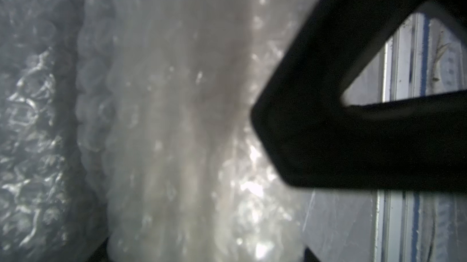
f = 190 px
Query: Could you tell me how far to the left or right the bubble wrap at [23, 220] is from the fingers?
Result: left 2.6 in
